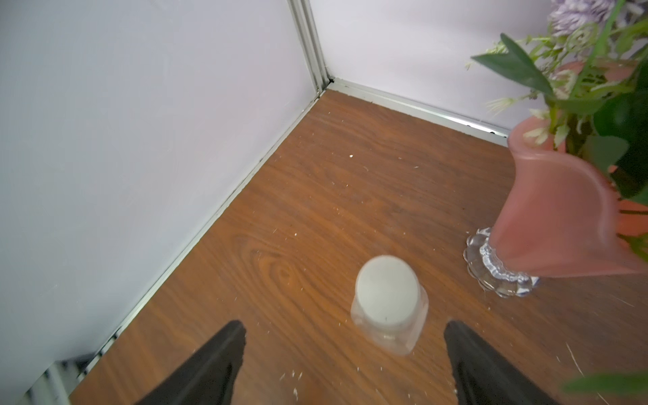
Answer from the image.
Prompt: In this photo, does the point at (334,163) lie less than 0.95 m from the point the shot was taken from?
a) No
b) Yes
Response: b

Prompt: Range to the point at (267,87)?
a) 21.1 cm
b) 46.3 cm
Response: b

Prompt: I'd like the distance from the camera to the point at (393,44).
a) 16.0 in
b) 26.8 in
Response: a

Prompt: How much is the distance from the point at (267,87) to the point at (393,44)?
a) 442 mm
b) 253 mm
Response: b

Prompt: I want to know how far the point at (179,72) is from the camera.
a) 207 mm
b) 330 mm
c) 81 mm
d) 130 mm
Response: b

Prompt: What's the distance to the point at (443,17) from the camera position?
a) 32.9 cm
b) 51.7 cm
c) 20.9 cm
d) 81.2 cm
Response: a

